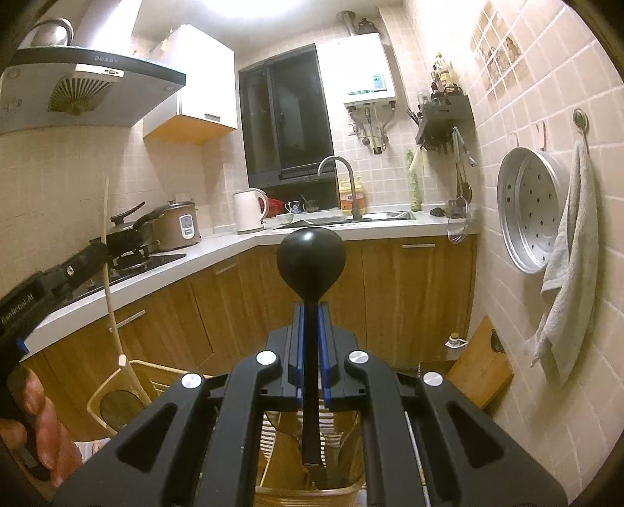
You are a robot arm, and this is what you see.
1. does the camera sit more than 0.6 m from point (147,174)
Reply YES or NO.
YES.
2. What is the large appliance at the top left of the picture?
A range hood.
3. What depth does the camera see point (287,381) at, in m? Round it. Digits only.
0.07
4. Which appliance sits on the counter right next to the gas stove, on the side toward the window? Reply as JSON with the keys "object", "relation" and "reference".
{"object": "rice cooker", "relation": "next to", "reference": "gas stove"}
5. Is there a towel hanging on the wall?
Yes, a light grey one.
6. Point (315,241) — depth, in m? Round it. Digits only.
0.13
